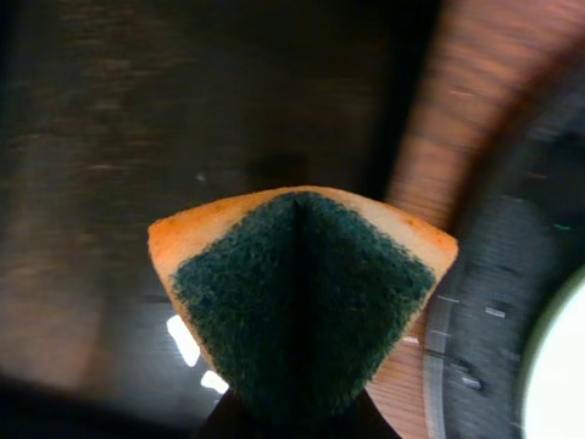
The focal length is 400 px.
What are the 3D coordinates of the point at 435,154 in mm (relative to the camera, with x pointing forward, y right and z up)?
(195, 71, 32)

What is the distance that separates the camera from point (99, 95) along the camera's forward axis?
18.1 centimetres

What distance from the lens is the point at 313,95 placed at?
18.7cm

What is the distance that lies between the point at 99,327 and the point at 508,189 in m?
0.212

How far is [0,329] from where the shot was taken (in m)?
0.191

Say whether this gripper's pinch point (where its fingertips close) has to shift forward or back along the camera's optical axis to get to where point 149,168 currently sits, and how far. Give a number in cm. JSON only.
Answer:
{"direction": "forward", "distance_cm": 9.1}

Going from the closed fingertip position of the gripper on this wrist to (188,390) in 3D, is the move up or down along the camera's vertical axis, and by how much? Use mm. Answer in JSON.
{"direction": "down", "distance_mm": 53}

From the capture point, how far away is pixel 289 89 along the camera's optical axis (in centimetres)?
18.6

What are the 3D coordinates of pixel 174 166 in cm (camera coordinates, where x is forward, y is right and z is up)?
(18.7, -5.5, 2.5)

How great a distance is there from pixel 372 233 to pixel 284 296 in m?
0.021

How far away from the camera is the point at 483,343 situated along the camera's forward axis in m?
0.202

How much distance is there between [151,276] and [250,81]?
4.11 inches

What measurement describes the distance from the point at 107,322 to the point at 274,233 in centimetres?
15.4

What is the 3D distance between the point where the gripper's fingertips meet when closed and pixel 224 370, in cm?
2.9

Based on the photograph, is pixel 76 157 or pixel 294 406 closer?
pixel 294 406

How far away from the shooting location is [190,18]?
0.590 feet

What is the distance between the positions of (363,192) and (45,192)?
150 mm

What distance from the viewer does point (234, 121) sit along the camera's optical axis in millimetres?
186

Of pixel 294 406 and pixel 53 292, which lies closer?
pixel 294 406

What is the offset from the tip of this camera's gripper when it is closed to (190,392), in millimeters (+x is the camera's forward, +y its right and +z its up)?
(105, -51, -54)

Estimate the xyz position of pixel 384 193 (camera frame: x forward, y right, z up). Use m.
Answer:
(0.194, 0.045, 0.013)

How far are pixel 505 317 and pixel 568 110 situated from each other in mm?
107

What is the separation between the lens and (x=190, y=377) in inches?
7.84

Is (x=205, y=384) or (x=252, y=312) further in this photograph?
(x=205, y=384)

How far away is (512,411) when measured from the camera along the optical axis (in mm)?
208
